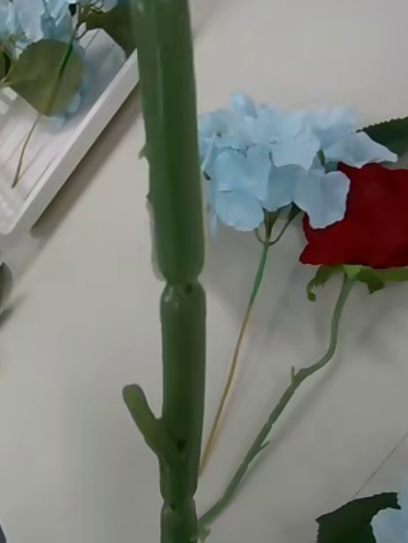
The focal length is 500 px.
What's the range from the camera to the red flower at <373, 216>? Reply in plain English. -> From the lens, the red flower at <373, 216> is about 304 millimeters away.
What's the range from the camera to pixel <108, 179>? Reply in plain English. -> From the lens, pixel <108, 179> is about 575 millimeters away.
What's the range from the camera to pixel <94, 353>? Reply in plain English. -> From the lens, pixel <94, 353> is about 473 millimeters away.
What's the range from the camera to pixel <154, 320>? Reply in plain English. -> From the lens, pixel <154, 320> is about 449 millimeters away.
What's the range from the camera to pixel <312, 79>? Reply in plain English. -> From the lens, pixel <312, 79> is about 464 millimeters away.
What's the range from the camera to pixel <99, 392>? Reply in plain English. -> From the lens, pixel <99, 392> is about 449 millimeters away.
